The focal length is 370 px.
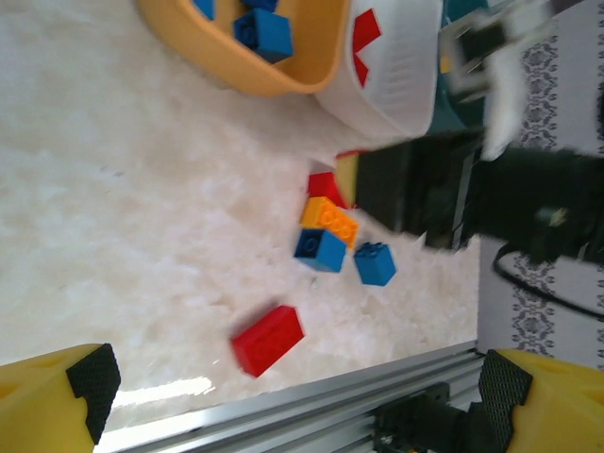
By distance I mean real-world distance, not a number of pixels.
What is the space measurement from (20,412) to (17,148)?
20.6 cm

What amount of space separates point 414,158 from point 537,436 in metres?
0.167

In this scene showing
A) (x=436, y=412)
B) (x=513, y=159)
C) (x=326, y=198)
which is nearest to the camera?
(x=513, y=159)

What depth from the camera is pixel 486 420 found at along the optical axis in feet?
1.430

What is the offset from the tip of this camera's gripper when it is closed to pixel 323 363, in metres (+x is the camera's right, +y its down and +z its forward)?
(0.029, 0.109, 0.303)

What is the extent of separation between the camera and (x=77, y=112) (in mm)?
237

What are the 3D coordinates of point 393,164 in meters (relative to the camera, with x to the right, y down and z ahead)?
(0.058, -0.039, 0.222)

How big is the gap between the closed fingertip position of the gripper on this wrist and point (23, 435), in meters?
0.057

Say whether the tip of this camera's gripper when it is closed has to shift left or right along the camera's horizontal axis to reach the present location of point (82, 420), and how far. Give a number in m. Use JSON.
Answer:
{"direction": "left", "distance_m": 0.048}

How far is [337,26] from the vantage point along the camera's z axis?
1.053ft

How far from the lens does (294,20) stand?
0.360 m

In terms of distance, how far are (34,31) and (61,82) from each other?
0.030 metres

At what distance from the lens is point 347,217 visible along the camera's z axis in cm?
39.1

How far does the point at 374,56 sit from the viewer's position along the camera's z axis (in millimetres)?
463

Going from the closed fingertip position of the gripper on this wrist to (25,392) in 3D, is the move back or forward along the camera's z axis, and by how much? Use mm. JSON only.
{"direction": "back", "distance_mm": 28}

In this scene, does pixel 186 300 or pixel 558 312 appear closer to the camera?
pixel 186 300

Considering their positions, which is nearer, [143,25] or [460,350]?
[143,25]

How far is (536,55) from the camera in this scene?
753mm

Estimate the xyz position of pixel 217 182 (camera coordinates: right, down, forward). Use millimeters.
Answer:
(-65, -39, 308)

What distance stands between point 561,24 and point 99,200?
90.3 centimetres

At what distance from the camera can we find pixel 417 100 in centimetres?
44.6

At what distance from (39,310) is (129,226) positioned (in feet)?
0.244

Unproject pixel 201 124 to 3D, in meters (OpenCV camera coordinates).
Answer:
(-0.076, -0.085, 0.299)

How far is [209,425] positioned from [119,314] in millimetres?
125

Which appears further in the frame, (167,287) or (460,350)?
(460,350)

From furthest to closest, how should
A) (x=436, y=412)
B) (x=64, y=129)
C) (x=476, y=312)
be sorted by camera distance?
(x=476, y=312) > (x=436, y=412) > (x=64, y=129)

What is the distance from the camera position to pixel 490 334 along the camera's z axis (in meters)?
0.753
